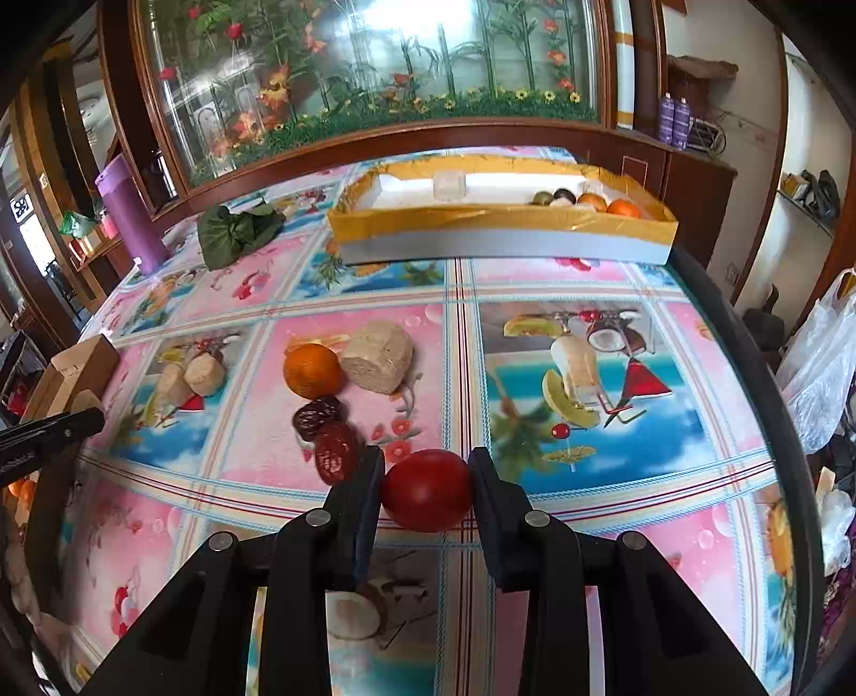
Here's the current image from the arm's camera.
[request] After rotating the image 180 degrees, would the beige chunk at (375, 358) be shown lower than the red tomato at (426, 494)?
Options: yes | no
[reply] yes
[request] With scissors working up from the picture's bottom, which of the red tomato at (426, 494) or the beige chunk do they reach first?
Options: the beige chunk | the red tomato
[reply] the red tomato
